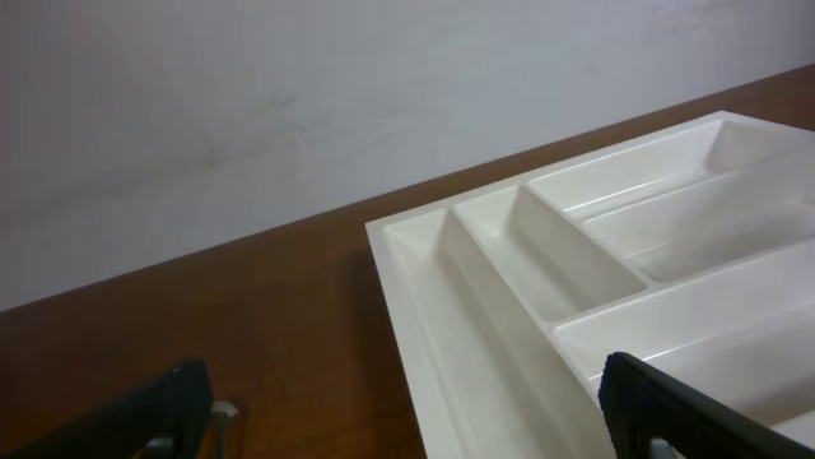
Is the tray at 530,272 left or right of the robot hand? Right
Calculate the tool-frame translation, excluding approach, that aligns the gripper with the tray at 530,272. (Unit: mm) Right 114mm, then down 135mm
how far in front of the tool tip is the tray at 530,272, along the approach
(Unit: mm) 262mm
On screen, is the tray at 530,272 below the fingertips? No
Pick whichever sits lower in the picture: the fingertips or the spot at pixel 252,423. The spot at pixel 252,423
